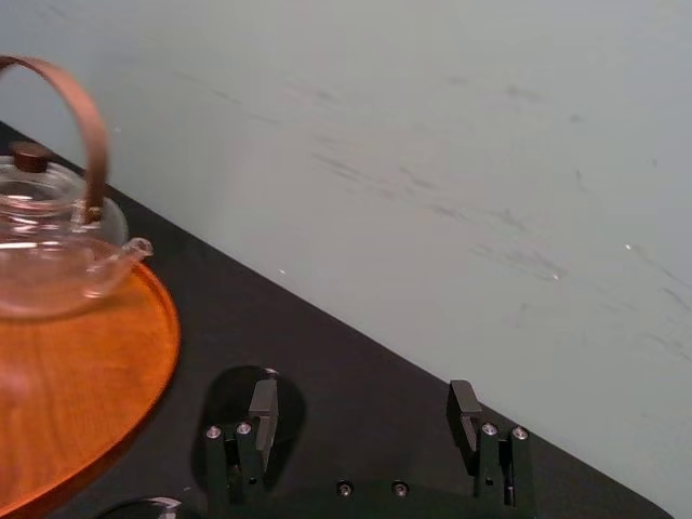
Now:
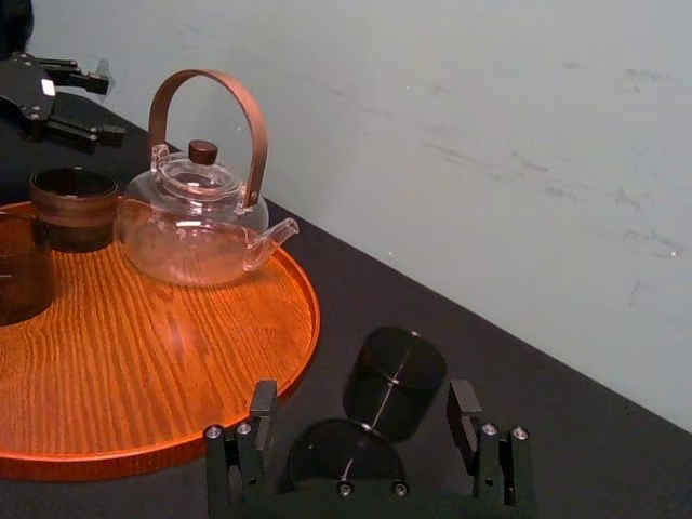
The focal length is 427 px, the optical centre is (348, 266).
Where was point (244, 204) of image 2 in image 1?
[83, 221]
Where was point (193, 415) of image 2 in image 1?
out of view
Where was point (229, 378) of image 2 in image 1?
[40, 438]
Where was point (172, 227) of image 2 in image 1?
out of view
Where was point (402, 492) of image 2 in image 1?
on the gripper
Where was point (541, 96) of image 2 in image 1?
[427, 111]
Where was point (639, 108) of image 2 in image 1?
[520, 128]
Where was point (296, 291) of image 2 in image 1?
[159, 319]
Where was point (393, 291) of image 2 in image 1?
[278, 315]
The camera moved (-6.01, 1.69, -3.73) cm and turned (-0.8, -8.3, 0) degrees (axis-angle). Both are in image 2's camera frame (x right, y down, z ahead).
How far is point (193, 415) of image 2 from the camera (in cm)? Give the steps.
Match in image 1: out of view, so can't triangulate
Estimated depth ≈ 28.8 cm
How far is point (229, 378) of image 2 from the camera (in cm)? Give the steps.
Match in image 1: (40, 438)
Lens distortion: small
Without the rotation = (40, 438) rotated by (0.8, 8.3, 0) degrees = (127, 417)
Shift in x = 127 − 229 = -102 px
Pixels from centre = 127 − 348 = -221 px
Depth = (focal length × move right − pixels from centre × move ahead) ÷ shift = (427 × (-6.01) − (-221) × (-3.73)) ÷ (-102) = (-2566.27 − 824.33) ÷ (-102) = -3390.6 ÷ (-102) = 33.2 cm
